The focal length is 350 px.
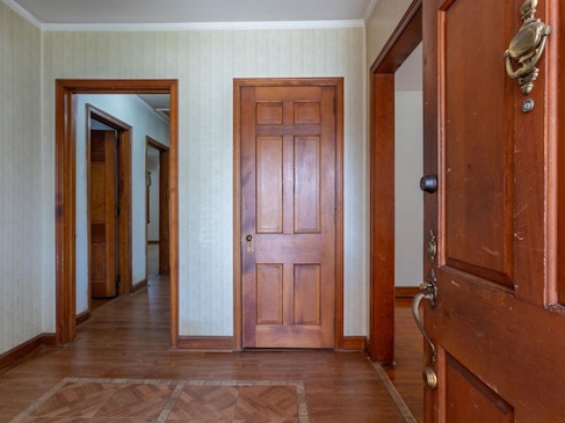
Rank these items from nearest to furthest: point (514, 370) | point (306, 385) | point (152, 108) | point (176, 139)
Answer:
1. point (514, 370)
2. point (306, 385)
3. point (176, 139)
4. point (152, 108)

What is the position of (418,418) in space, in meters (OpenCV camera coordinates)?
(0.74, 1.13, 1.92)

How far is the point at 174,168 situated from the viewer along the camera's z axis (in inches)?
110

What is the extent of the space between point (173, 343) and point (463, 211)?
260 cm

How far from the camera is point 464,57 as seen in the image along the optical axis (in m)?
0.79

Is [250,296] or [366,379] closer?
[366,379]

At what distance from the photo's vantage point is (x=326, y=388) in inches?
87.4

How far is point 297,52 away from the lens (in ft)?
9.16

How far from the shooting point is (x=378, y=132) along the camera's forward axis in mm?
2565

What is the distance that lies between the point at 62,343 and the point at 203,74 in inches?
98.5

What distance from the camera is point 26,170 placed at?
2.66m

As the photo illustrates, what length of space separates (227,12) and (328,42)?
0.82 metres

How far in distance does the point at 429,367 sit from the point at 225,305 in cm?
209

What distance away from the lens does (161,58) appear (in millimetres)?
2817

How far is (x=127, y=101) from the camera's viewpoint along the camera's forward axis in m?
4.28

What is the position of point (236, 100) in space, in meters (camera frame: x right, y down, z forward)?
(-0.37, -0.89, 2.78)

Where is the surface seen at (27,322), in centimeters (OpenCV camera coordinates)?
(-198, 86, 267)

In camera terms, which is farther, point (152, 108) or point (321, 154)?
point (152, 108)

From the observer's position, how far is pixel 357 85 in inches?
110

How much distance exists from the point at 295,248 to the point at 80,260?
221 centimetres

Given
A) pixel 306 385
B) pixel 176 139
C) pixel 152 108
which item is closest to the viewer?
pixel 306 385

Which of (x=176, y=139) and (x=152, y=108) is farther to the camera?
(x=152, y=108)

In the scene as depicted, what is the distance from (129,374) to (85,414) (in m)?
0.46
